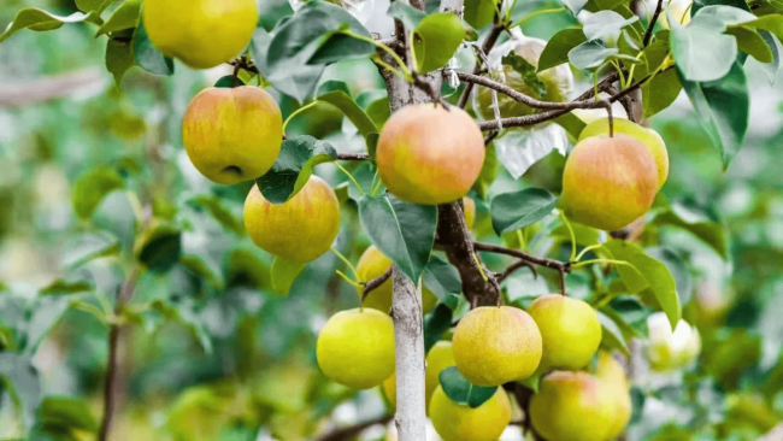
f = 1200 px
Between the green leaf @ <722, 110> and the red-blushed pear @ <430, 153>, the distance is 23.0 cm.
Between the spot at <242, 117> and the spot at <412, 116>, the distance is 16.1 cm.
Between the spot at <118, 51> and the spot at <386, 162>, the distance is 31.5 cm.
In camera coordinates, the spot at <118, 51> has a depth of 105.7 cm.
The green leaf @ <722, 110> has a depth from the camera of 90.6 cm.
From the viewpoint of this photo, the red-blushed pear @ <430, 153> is 85.7 cm away.
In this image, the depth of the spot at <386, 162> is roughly 87.9 cm.
